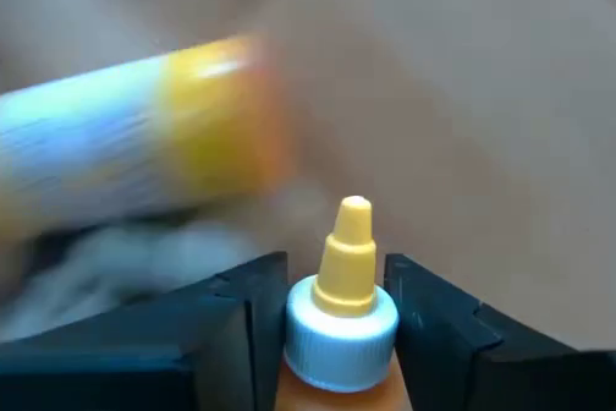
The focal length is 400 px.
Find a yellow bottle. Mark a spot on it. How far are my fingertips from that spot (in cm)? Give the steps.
Where the fingertips would meet: pixel (343, 268), depth ~ 10.9 cm
Yellow bottle: pixel (340, 376), depth ~ 8.1 cm
Ahead = object depth - fingertip depth = 8.1 - 10.9 = -2.8 cm
Right of the fingertips ~ -0.3 cm
Down from the fingertips ~ 1.7 cm
Total distance = sqrt(ahead**2 + right**2 + down**2) = sqrt((-2.8)**2 + (-0.3)**2 + 1.7**2) = 3.3 cm
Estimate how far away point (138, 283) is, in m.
0.119
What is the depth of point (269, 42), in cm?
11.1
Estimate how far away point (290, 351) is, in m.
0.087
